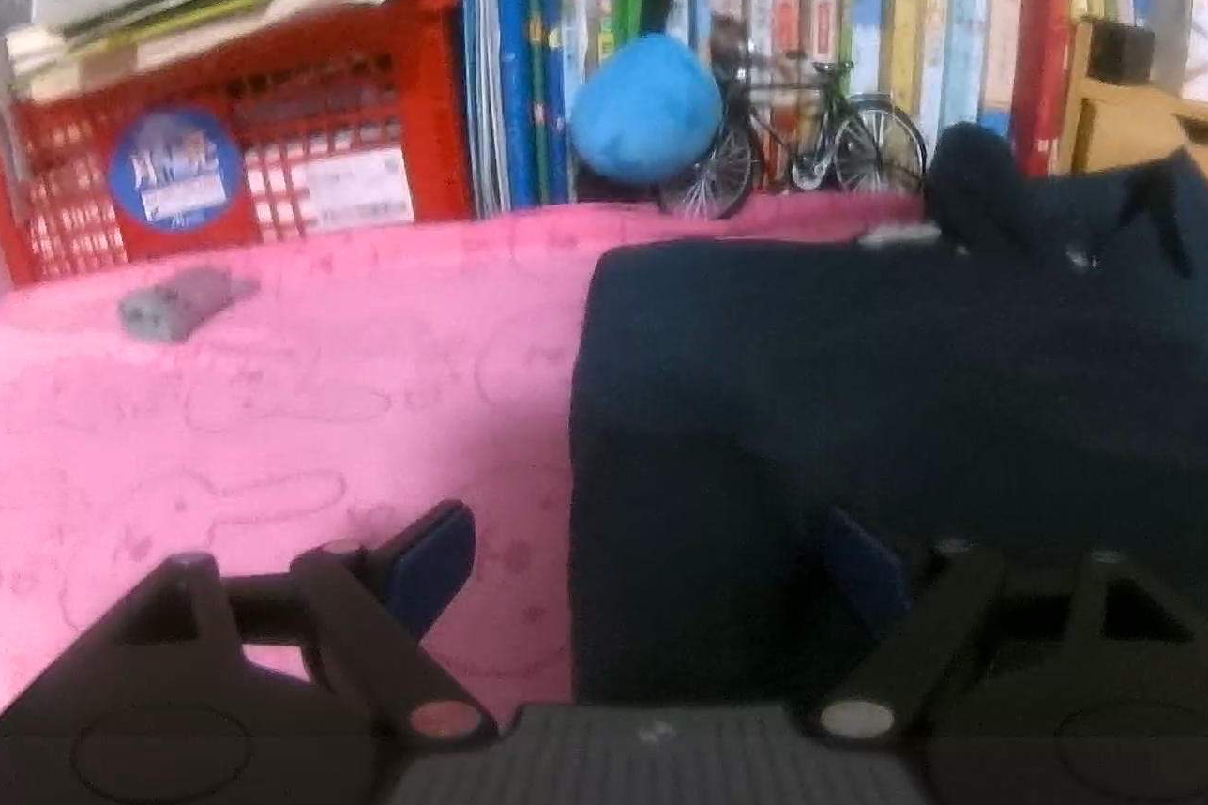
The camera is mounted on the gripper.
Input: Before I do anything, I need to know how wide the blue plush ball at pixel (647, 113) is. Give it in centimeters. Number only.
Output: 7.4
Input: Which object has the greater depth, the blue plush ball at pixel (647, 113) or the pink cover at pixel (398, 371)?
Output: blue plush ball
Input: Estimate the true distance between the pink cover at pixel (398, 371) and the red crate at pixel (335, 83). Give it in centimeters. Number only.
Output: 16.6
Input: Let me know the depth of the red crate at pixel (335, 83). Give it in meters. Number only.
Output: 0.312
